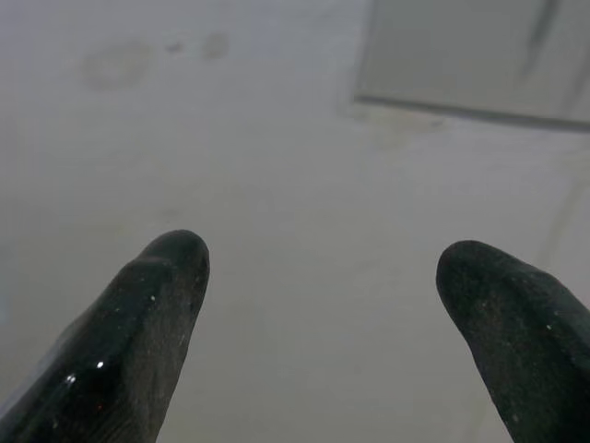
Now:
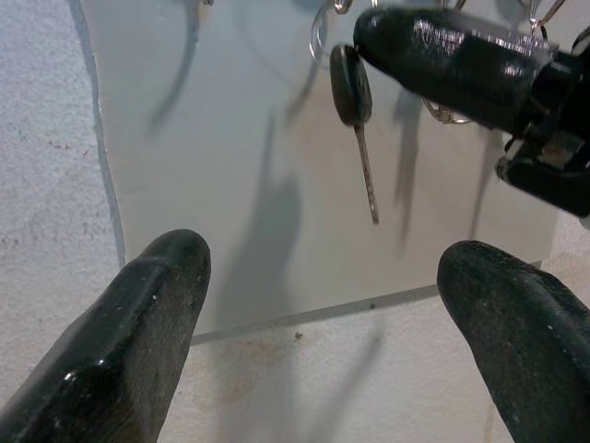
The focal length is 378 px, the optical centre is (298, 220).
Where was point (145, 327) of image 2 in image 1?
on the gripper
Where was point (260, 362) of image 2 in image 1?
[376, 143]
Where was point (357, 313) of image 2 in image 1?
[442, 130]
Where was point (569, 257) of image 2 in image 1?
out of view
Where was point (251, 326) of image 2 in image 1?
[377, 115]
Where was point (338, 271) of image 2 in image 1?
[437, 94]
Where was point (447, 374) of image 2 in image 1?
[494, 205]
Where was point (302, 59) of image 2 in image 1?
out of view
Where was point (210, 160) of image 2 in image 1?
[384, 0]
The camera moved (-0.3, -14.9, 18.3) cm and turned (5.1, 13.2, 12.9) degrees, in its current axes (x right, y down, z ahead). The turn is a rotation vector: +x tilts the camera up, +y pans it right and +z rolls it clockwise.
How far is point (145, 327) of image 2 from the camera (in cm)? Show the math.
Same point in image 1: it moves with the camera, so can't triangulate
Estimated depth: about 6.3 cm
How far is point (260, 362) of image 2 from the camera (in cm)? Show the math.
Same point in image 1: (376, 143)
Lens distortion: small
With the camera's turn undone = (376, 143) rotated by (-5.1, -13.2, -12.9) degrees = (273, 173)
Disparity in y = 173 - 362 = -189 px
Pixels from centre = 173 - 220 = -47 px
Depth = (focal length * move down - pixels from centre * move ahead) / disparity = (378 * (-14.9) - (-47) * 18.3) / (-189) = (-5632.2 - (-860.1)) / (-189) = -4772.1 / (-189) = 25.2 cm
